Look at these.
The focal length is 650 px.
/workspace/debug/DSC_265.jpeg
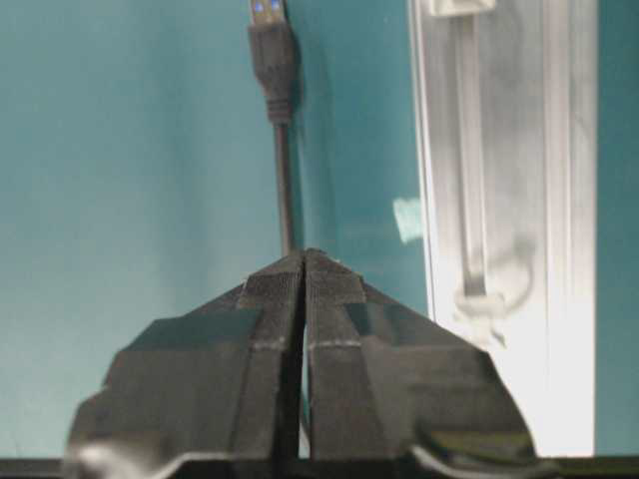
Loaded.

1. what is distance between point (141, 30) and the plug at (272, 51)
5.1 cm
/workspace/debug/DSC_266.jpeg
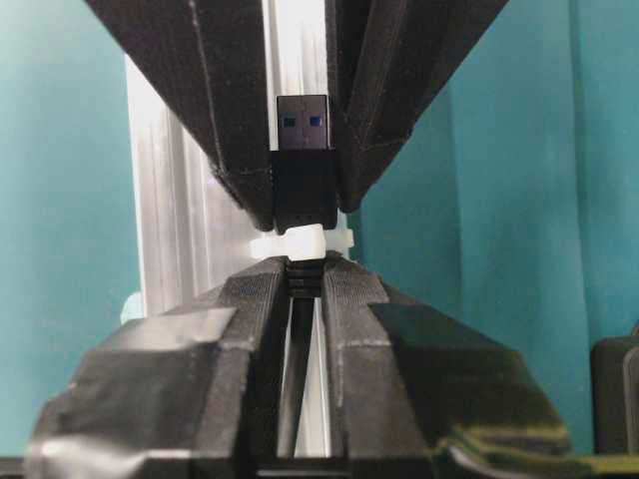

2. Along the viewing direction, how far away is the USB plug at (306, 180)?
15.1 cm
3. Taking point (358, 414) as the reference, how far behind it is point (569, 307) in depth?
15.9 cm
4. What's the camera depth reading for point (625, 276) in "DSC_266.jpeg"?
23.2 cm
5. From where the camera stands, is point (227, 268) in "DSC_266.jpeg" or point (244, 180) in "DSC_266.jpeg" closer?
point (244, 180) in "DSC_266.jpeg"
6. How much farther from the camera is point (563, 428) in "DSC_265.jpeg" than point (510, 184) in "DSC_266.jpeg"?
3.6 cm
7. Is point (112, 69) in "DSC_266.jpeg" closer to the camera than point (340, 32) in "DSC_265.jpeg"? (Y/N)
Y
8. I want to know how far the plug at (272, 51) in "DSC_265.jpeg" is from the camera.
23.2 cm
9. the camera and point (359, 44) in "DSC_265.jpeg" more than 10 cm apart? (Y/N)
Y
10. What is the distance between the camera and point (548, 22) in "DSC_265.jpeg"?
21.5 cm
